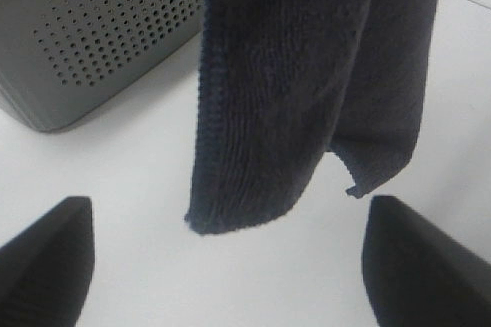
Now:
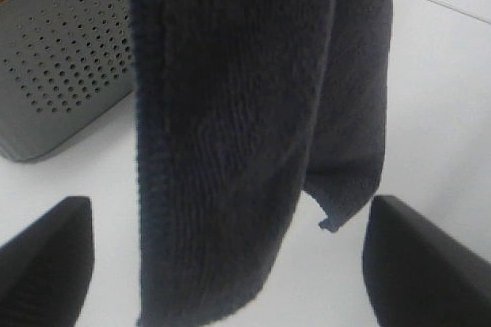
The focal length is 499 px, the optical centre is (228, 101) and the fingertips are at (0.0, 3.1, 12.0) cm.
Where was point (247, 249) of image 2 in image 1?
[283, 166]
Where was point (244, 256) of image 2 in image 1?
[280, 171]
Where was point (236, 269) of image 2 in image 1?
[273, 180]
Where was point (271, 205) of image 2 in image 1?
[306, 134]
